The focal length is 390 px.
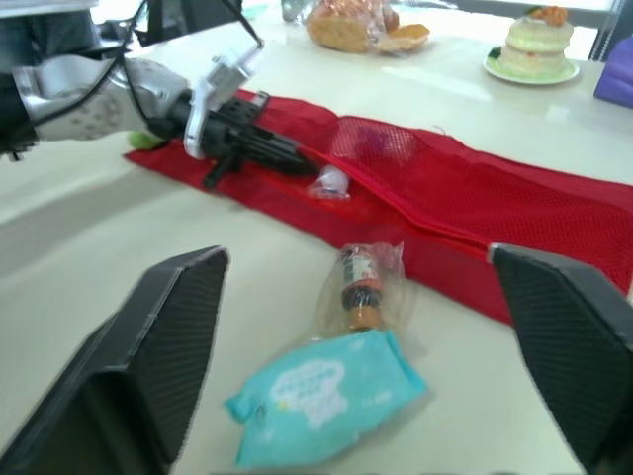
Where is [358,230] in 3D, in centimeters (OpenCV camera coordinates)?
(3.3, -0.7, 31.5)

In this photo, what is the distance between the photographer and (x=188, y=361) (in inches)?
2.95

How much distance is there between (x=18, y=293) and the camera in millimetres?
300

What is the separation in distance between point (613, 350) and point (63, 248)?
1.261 ft

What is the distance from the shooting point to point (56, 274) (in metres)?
0.311

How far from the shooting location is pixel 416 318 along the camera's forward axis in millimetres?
257

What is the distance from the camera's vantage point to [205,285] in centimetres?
8.6

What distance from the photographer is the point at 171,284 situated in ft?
0.233

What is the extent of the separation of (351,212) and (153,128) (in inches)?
7.85

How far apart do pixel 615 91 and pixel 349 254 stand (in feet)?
1.340

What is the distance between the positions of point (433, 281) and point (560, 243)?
0.106m

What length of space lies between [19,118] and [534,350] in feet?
1.252

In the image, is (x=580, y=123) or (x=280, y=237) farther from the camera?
(x=580, y=123)

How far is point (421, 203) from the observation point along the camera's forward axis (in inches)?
12.96

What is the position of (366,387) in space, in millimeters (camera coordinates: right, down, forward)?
(25, 78, 202)

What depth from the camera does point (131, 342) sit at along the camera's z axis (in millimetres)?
60

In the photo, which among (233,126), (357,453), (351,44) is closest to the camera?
(357,453)

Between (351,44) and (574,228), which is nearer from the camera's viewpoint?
(574,228)

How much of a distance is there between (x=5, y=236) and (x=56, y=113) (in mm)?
132

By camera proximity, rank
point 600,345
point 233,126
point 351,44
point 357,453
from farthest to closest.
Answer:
point 351,44, point 233,126, point 357,453, point 600,345

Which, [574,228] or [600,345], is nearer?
[600,345]

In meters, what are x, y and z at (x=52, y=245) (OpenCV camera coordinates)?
(-0.235, 0.007, 0.339)

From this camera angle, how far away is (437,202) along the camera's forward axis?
1.082 feet
